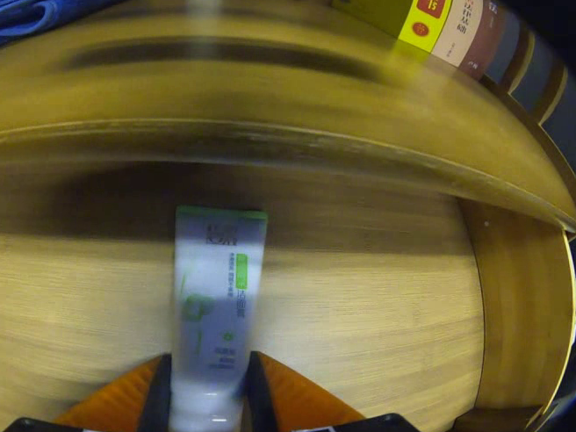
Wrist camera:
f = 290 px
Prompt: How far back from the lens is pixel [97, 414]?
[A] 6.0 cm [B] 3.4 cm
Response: [A]

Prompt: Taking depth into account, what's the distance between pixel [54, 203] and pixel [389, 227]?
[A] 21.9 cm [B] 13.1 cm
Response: [A]

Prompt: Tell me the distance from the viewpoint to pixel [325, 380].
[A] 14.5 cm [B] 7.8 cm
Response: [A]

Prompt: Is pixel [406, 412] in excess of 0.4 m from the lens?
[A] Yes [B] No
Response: [B]

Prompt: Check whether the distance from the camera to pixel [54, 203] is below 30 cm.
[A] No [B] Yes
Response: [B]

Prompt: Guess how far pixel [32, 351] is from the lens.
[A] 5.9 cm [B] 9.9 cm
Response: [B]

